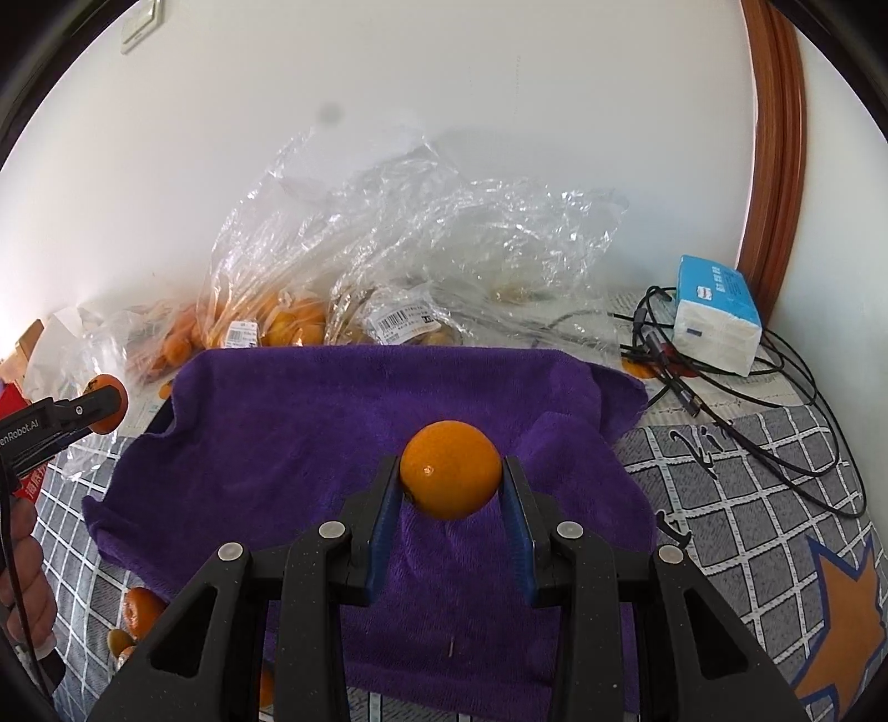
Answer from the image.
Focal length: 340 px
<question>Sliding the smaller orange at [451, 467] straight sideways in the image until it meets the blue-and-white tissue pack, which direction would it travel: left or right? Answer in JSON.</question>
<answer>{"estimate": "right"}</answer>
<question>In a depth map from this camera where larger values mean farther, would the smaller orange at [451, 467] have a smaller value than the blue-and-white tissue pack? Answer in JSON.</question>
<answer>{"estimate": "yes"}</answer>
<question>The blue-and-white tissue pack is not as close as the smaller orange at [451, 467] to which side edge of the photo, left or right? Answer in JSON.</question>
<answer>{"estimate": "left"}</answer>
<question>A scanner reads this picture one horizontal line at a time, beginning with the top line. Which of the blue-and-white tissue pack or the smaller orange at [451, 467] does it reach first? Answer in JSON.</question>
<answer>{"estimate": "the blue-and-white tissue pack"}</answer>
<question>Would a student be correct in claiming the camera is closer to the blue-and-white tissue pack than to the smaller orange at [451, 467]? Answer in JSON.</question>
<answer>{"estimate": "no"}</answer>
